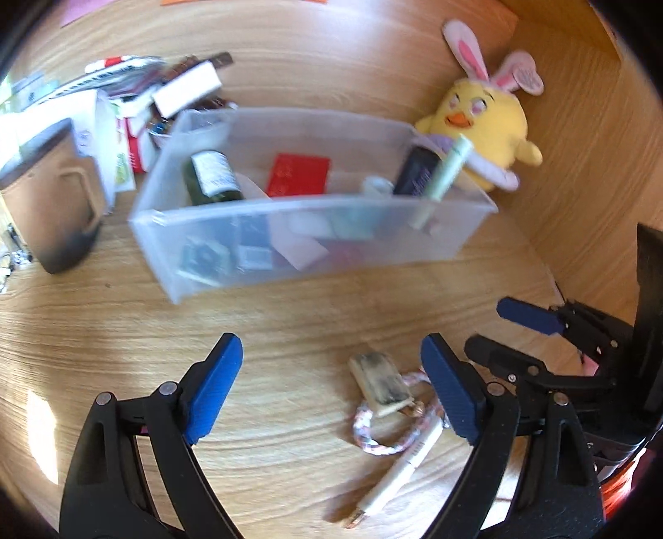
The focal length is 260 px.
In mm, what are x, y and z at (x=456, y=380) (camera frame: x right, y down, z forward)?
(44, 39, 75)

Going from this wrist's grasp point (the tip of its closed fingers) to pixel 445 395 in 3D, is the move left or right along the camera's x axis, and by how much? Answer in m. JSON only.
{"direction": "right", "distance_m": 0.043}

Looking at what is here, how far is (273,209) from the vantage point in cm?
12.0

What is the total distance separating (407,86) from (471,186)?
23.4 cm

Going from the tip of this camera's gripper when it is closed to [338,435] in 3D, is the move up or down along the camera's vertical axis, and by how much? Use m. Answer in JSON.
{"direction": "down", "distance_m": 0.062}

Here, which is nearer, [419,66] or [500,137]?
[500,137]

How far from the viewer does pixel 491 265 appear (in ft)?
0.82

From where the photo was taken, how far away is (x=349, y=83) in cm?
29.5

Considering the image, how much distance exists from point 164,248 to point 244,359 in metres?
0.08

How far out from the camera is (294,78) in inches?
10.70

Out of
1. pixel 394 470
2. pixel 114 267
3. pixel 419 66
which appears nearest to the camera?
pixel 394 470

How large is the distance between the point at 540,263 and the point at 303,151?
36.3cm

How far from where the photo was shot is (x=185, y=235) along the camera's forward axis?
0.11 meters

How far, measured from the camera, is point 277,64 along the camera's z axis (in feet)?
0.81

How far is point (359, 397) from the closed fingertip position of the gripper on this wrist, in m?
0.05

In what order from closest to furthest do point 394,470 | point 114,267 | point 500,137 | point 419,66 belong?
point 394,470 → point 114,267 → point 500,137 → point 419,66

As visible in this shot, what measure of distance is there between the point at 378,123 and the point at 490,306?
0.755ft

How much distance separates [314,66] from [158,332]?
0.35m

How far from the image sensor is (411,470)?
10.6 cm

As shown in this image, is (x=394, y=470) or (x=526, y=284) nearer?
(x=394, y=470)

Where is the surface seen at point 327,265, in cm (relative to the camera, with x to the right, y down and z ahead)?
(-0.3, -0.2, 18.5)

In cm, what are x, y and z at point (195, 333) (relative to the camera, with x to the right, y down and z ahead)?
(-8.8, 4.2, 14.4)

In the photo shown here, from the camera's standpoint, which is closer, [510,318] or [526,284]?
[510,318]

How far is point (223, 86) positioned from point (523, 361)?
1.343 ft

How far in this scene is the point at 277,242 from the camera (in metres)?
0.14

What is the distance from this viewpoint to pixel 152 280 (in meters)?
0.16

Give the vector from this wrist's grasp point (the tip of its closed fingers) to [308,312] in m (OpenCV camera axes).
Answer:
(-0.015, -0.004, 0.042)
